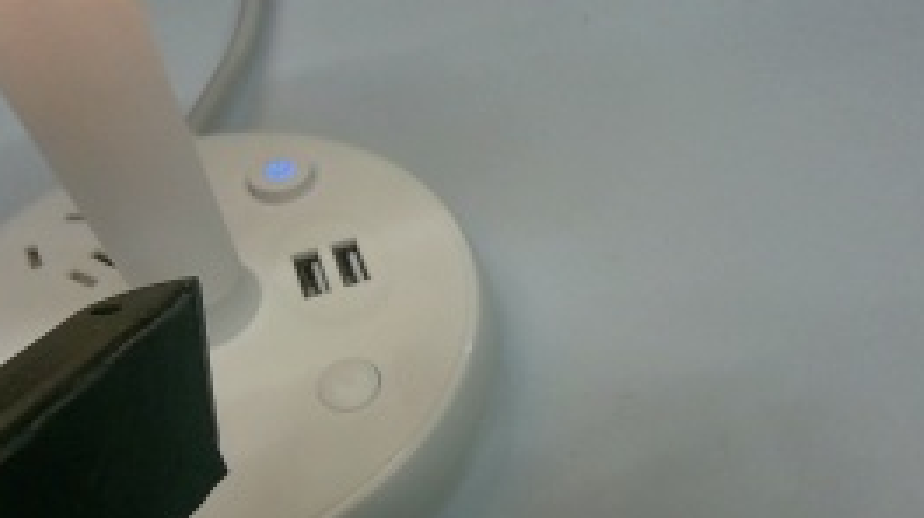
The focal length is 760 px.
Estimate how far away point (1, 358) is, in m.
0.148
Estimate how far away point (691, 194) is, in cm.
22.3
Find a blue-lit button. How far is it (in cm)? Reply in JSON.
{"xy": [281, 176], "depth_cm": 18.0}
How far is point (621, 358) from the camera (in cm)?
18.6
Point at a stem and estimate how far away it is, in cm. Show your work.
Position in the image: (71, 54)
Opposite edges: (18, 115), (150, 28)
Size in the image = sqrt((150 - 18)^2 + (115 - 28)^2) = 158 px
True size ≈ 2.2 cm
Distance = focal length * true size / size in the image = 760 * 2.2 / 158 = 10.6 cm
